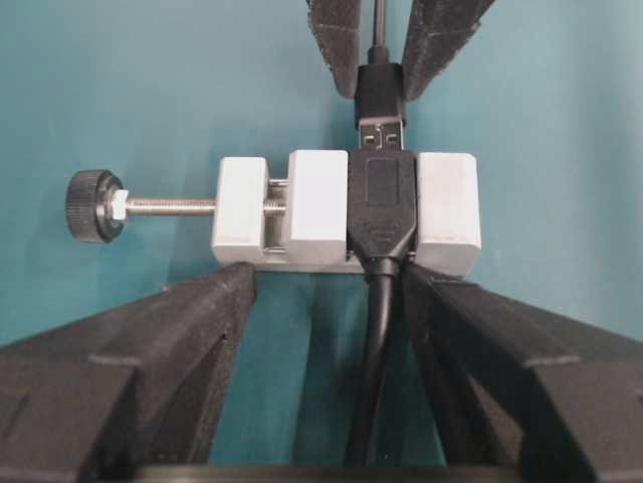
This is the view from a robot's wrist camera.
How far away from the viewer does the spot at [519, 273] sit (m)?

about 0.161 m

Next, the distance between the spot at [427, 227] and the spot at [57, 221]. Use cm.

about 9.8 cm

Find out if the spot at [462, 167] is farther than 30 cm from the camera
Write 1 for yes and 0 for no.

0

